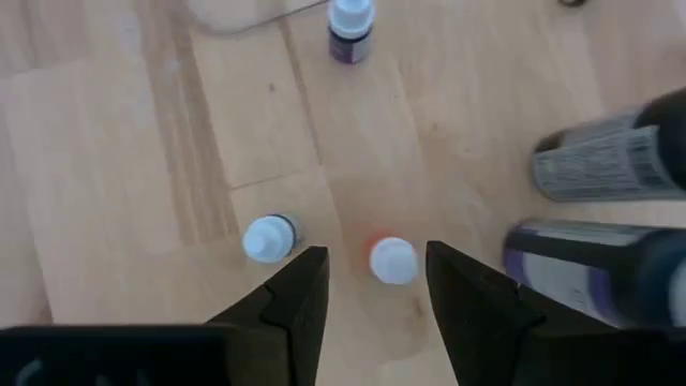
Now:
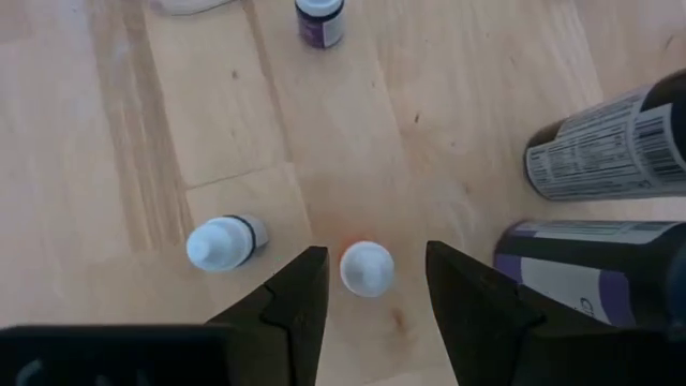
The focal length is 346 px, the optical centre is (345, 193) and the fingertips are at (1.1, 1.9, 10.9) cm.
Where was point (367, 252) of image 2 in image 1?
[392, 246]
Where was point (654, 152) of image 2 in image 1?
[643, 165]
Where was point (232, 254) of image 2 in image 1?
[280, 248]
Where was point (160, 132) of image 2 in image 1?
[206, 140]
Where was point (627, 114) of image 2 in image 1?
[620, 130]
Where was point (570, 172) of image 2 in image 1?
[572, 177]
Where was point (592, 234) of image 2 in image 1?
[584, 235]
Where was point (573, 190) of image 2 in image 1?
[575, 193]
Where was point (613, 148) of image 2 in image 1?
[609, 159]
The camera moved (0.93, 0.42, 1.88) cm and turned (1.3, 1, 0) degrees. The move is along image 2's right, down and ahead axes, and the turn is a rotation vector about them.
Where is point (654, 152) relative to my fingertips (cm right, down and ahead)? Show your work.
Match in image 1: (643, 165)
Lens distortion: small
With the camera's turn undone = (643, 165) rotated by (-1.3, -1, 0) degrees = (632, 173)
Parallax in x = 632 - 654 = -22 px
Pixels from centre = 632 - 345 = 287 px
Depth = (focal length * move right - pixels from centre * move ahead) / parallax = (346 * 0.93 - 287 * 1.88) / (-22) = (321.78 - 539.56) / (-22) = -217.78 / (-22) = 9.9 cm
Right of the camera: about 9.0 cm
Down from the camera: about -1.2 cm
Offset = (right, down, depth) - fingertips = (9.0, -1.2, 9.9) - (1.1, 1.9, 10.9) = (7.9, -3.1, -1.0) cm
Between the fingers? no
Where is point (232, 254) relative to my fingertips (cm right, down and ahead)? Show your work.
Match in image 1: (280, 248)
Lens distortion: small
With the camera's turn undone = (280, 248) rotated by (-1.3, -1, 0) degrees = (273, 256)
Parallax in x = 273 - 232 = 41 px
Pixels from centre = 273 - 345 = -72 px
Depth = (focal length * move right - pixels from centre * move ahead) / parallax = (346 * 0.93 - (-72) * 1.88) / 41 = (321.78 - (-135.36)) / 41 = 457.14 / 41 = 11.1 cm
Right of the camera = (x - centre x) * depth / focal length = (232 - 345) * 11.1 / 346 = -3.6 cm
Down from the camera = (y - centre y) * depth / focal length = (254 - 193) * 11.1 / 346 = 2.0 cm
Offset = (right, down, depth) - fingertips = (-3.6, 2.0, 11.1) - (1.1, 1.9, 10.9) = (-4.7, 0.1, 0.2) cm
Between the fingers? maybe
